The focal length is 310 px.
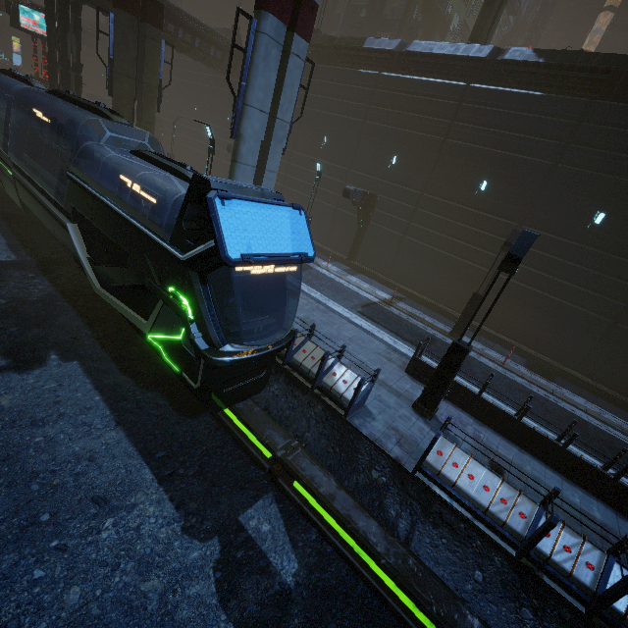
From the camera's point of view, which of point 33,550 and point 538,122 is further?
point 538,122

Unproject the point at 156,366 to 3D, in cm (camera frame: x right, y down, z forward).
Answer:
(-473, 158, 942)

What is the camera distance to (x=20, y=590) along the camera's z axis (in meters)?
4.59

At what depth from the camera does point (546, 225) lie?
16672 mm

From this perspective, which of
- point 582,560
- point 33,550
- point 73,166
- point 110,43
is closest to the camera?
point 33,550

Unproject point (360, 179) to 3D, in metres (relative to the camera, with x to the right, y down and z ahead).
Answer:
(3.35, -9.69, 22.56)

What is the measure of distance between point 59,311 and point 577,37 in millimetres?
85741

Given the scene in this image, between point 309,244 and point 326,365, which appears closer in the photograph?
point 309,244

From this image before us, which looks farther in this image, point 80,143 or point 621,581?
point 80,143

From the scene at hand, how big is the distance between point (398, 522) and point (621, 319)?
1619 cm

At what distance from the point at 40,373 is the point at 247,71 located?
10.9 meters

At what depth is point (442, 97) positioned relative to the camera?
1861 cm

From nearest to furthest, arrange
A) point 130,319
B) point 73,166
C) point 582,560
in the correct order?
point 582,560 → point 130,319 → point 73,166

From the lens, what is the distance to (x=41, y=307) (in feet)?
33.5

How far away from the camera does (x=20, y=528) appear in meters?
5.20

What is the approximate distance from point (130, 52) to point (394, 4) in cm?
2731

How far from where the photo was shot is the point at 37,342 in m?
8.85

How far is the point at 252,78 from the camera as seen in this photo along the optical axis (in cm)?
1037

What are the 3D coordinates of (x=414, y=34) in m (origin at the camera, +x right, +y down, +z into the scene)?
(9.92, -27.55, 30.98)

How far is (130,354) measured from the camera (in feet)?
31.2

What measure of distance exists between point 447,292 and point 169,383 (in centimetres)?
1742

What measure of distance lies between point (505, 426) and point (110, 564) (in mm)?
10231

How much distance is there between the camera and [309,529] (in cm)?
657
